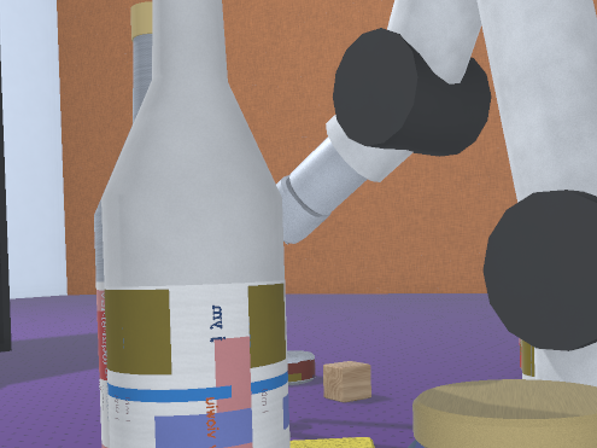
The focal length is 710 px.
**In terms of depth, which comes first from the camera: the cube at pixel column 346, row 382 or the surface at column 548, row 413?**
surface at column 548, row 413

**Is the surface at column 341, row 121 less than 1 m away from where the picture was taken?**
Yes.

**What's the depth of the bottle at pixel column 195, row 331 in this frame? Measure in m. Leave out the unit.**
0.275

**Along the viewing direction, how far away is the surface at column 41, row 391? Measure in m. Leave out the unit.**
0.936

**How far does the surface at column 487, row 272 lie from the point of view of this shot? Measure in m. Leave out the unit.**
0.415

